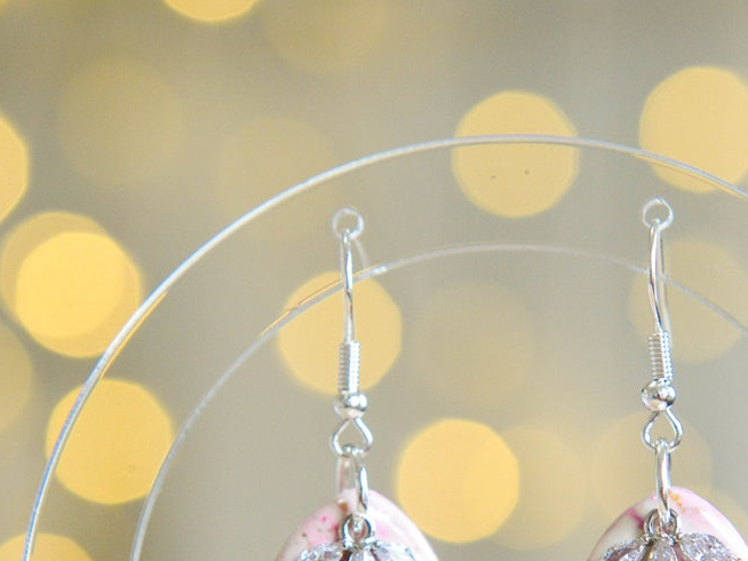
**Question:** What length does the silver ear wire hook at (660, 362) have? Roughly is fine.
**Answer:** 31 mm.

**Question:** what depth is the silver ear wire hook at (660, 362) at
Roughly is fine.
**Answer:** 194 mm.

